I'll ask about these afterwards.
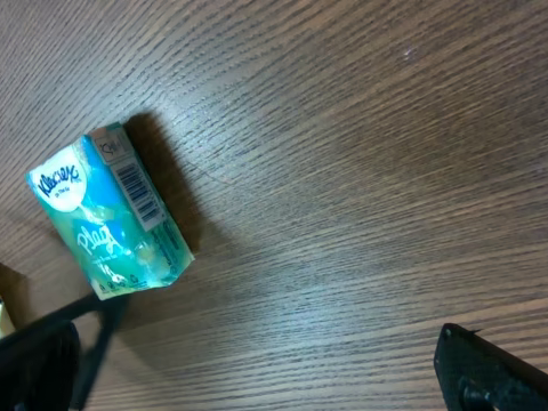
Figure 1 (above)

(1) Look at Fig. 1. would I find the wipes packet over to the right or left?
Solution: left
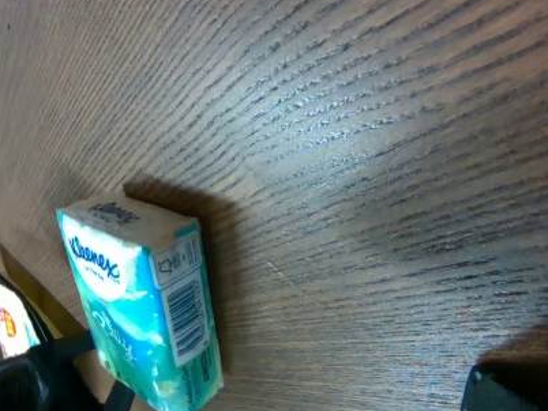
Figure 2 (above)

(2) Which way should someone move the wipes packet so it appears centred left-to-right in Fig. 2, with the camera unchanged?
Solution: right
